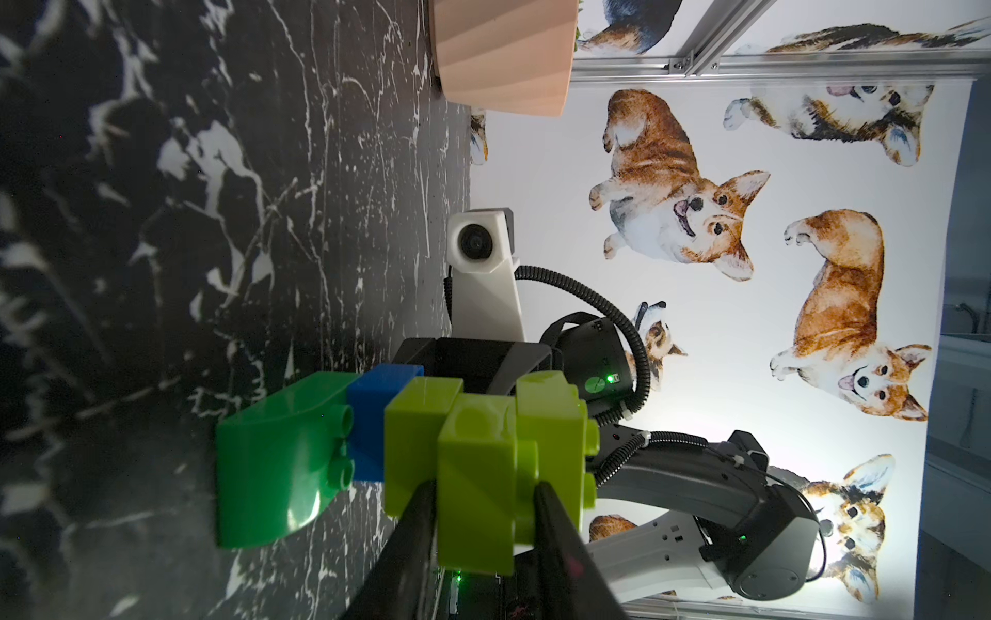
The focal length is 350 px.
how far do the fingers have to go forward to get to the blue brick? 3.2 centimeters
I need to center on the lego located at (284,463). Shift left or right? left
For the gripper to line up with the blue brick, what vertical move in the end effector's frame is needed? up: 1.3 centimeters
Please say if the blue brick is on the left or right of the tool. left
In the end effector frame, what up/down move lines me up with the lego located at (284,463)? up: 1.1 centimeters
